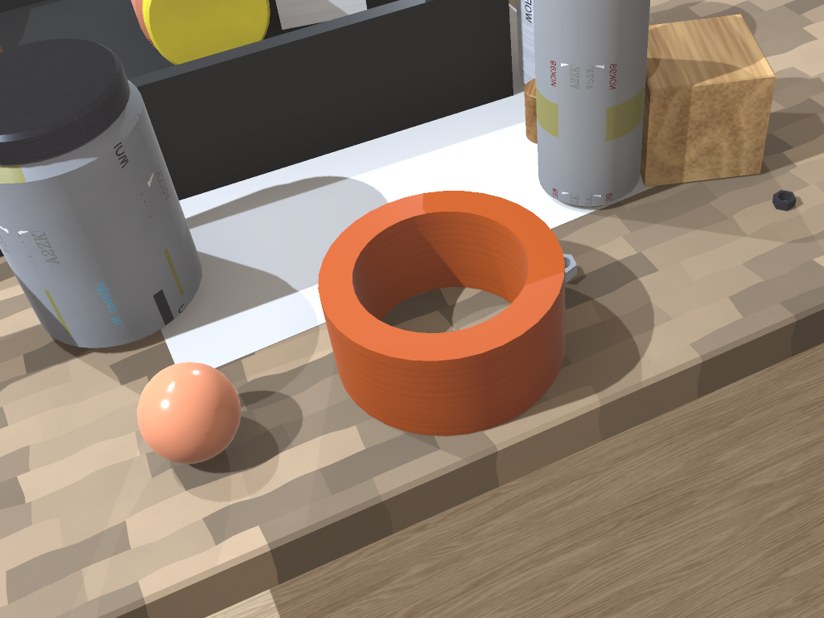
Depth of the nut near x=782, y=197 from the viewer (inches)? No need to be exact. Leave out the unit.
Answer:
20
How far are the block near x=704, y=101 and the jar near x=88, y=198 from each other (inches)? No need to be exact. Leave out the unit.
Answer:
12
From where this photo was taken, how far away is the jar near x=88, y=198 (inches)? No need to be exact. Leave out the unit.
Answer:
17
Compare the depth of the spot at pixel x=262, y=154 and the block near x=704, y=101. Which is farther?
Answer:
spot at pixel x=262, y=154
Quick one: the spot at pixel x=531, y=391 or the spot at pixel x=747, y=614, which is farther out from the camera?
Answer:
spot at pixel x=747, y=614
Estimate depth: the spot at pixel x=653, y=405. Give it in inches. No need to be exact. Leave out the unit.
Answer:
18
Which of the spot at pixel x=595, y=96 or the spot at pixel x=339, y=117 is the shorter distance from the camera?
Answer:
spot at pixel x=595, y=96
